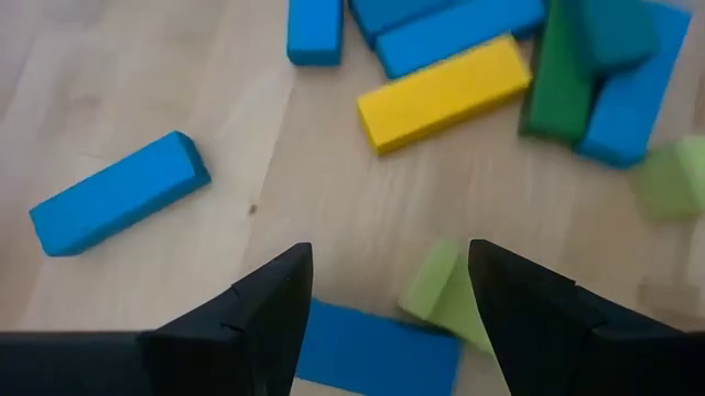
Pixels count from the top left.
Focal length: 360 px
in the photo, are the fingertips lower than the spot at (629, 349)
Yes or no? no
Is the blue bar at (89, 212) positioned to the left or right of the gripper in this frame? left
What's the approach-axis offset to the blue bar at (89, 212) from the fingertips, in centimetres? 4.6
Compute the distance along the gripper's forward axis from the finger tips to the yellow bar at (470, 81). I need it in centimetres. 6.7
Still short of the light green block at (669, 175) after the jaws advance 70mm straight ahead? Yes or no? no
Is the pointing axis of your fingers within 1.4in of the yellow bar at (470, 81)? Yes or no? no
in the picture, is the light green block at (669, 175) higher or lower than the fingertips higher
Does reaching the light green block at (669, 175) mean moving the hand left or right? right
